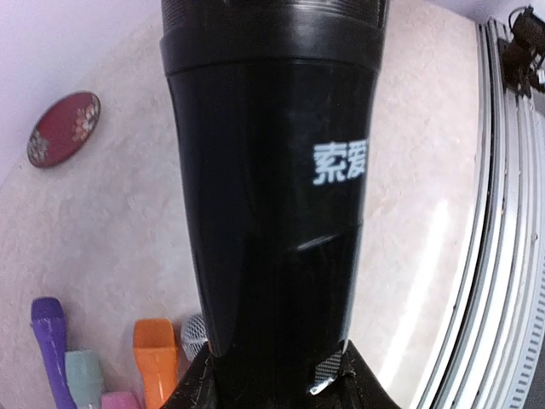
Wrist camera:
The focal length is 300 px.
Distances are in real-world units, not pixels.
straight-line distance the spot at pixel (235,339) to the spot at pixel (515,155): 19.9 in.
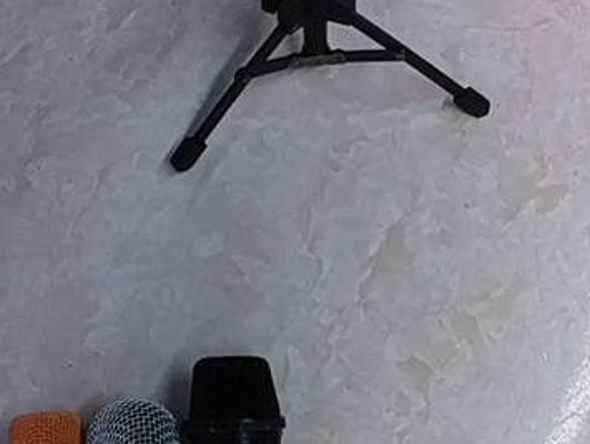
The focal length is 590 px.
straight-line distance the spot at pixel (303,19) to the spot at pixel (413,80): 3.4 in.
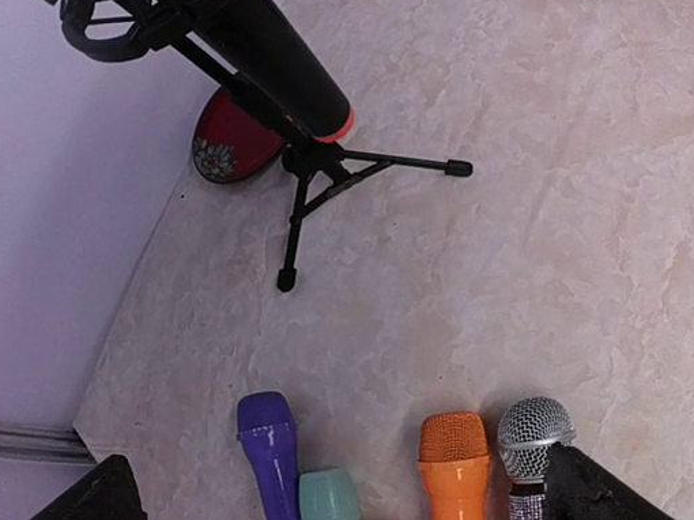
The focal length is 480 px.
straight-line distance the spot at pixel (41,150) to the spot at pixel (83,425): 13.5 in.
